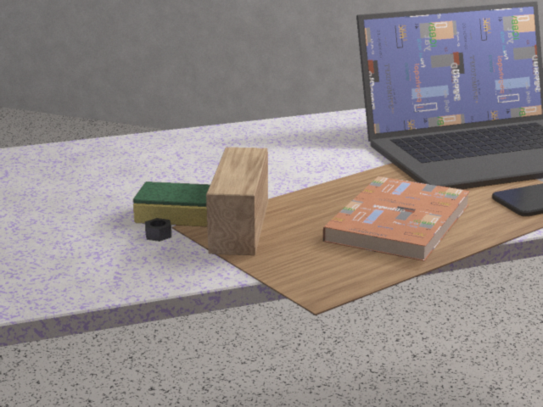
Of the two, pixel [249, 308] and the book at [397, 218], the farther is pixel [249, 308].
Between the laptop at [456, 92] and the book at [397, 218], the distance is 0.42 m.
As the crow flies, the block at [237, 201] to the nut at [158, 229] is 0.13 m.
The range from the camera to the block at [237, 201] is 1.16 m.
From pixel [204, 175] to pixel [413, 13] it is 0.43 m.
